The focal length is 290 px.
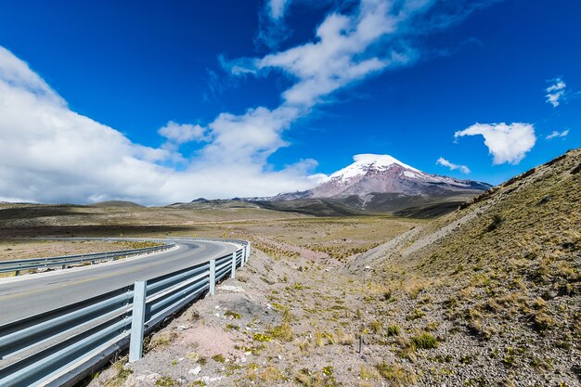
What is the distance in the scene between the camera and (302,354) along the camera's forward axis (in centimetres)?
800

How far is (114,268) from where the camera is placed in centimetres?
2042

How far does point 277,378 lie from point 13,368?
460 centimetres

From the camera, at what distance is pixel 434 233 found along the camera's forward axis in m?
31.4

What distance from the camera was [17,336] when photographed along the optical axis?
353 centimetres

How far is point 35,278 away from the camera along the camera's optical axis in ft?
54.1

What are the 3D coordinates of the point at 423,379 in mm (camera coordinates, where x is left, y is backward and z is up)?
(-3130, -6906, -4362)

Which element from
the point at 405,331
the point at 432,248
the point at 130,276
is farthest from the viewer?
the point at 432,248

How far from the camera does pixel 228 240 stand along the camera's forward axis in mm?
47375

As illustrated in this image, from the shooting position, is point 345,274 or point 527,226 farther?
point 345,274

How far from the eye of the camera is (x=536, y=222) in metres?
18.0

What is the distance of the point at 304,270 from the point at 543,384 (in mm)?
24781

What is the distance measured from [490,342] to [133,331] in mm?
8767

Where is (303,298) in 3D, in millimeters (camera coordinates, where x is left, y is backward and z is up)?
(-701, -16453, -5872)

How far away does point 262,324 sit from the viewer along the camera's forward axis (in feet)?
32.7

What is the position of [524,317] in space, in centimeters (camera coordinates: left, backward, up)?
(-673, -845, -357)

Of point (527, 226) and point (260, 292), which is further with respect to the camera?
point (527, 226)

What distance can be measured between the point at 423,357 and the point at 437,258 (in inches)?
653

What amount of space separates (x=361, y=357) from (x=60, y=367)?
6875 mm

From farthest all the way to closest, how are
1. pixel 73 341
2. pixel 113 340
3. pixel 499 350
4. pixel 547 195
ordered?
pixel 547 195, pixel 499 350, pixel 113 340, pixel 73 341

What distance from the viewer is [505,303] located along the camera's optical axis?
9703 mm

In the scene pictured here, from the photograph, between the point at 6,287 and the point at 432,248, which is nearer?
the point at 6,287

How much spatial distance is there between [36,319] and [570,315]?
451 inches
